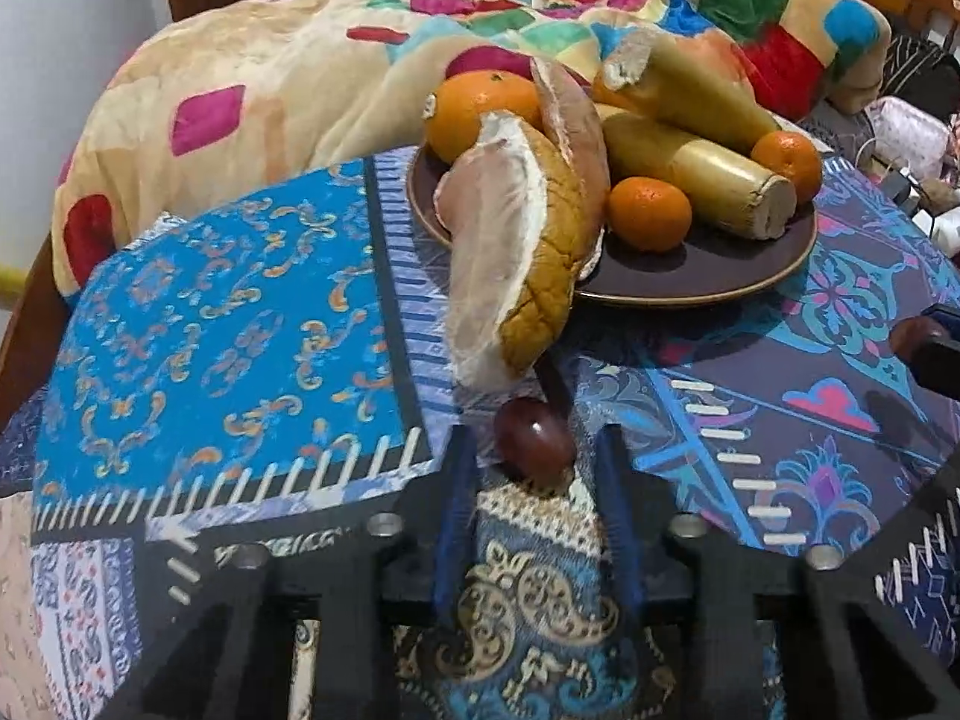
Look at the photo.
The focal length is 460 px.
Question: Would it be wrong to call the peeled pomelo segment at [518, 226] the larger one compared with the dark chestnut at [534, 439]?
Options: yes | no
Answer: no

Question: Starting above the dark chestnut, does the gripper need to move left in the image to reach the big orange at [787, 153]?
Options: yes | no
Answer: no

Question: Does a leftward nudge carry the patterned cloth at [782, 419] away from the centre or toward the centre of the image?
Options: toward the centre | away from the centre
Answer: toward the centre

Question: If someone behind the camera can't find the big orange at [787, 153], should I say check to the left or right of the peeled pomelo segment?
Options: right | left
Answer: right

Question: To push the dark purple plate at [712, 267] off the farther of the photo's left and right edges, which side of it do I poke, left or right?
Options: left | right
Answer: right

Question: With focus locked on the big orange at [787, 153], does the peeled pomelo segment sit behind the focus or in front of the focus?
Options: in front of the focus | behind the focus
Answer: in front of the focus

